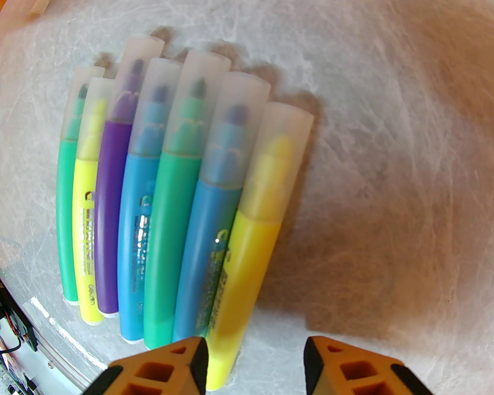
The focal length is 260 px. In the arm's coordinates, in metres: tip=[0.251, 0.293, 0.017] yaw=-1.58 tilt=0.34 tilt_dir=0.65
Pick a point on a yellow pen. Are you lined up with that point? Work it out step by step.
Yellow pen: pixel (247, 246)
Spot straight below the gripper: (261, 321)
Offset right in the image ≈ -0.003 m
Offset up in the image ≈ 0.039 m
Image right, in the arm's axes = (cos(yaw), sin(yaw)) = (cos(-1.58), sin(-1.58)) = (-0.009, -1.000)
Image up, in the arm's axes = (-sin(yaw), cos(yaw)) = (1.000, -0.009)
Move = offset right × image right + offset up × image up = -0.003 × (-0.009, -1.000) + 0.039 × (1.000, -0.009) = (0.039, 0.003) m
Goal = tip + move = (0.251, 0.293) + (0.039, 0.003) = (0.290, 0.296) m
Length of the move = √(0.039² + 0.003²) = 0.039 m
Lined up (within 0.02 m)? 0.039 ≥ 0.02, so no
